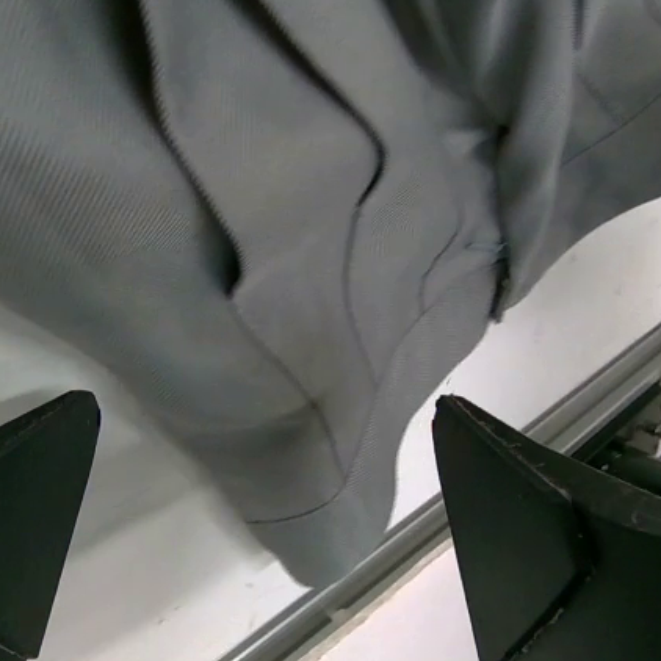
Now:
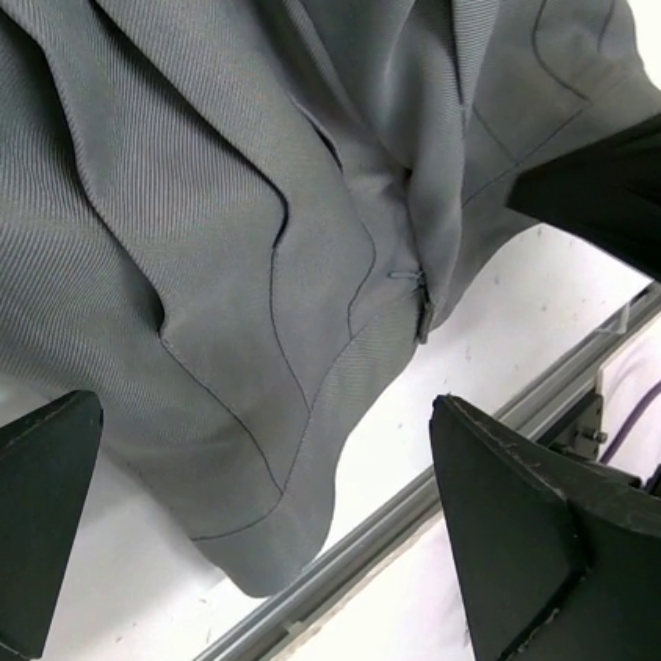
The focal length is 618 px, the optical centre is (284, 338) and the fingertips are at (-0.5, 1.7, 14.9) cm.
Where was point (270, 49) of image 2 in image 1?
out of view
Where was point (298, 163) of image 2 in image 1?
[396, 106]
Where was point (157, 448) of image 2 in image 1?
[216, 425]
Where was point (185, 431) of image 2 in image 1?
[248, 407]
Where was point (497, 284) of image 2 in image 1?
[574, 263]
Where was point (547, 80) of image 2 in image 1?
[658, 31]
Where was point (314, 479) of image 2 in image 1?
[378, 464]
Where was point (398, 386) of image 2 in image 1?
[466, 366]
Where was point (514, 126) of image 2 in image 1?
[619, 81]
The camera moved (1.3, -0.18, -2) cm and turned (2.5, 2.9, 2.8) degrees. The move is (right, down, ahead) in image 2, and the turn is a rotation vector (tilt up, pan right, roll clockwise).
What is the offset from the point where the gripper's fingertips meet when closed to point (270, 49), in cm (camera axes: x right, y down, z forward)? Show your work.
Same point in image 1: out of view, so can't triangulate
Depth by eye ~ 19.1 cm
Right of the camera = (x - centre x) * depth / focal length = (270 - 284) * 19.1 / 618 = -0.4 cm
Down from the camera = (y - centre y) * depth / focal length = (49 - 338) * 19.1 / 618 = -8.9 cm
Offset = (right, down, depth) - fingertips = (-0.4, -8.9, 19.1) - (-0.5, 1.7, 14.9) = (0.1, -10.6, 4.2) cm
Would the fingertips close on that exact spot? no
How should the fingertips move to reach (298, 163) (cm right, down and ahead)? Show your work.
Same point in image 1: (396, 106)
Lens distortion: small
Without the rotation = (396, 106) rotated by (-2.5, -2.9, -2.8) degrees = (352, 134)
Parallax in x = 352 - 298 = 54 px
Pixels from centre = 352 - 284 = 68 px
Depth = (focal length * move right - pixels from centre * move ahead) / parallax = (618 * 1.3 - 68 * (-2)) / 54 = (803.4 - (-136)) / 54 = 939.4 / 54 = 17.4 cm
Right of the camera = (x - centre x) * depth / focal length = (298 - 284) * 17.4 / 618 = 0.4 cm
Down from the camera = (y - centre y) * depth / focal length = (163 - 338) * 17.4 / 618 = -4.9 cm
Offset = (right, down, depth) - fingertips = (0.4, -4.9, 17.4) - (-0.5, 1.7, 14.9) = (0.9, -6.6, 2.5) cm
Would the fingertips close on that exact spot? no
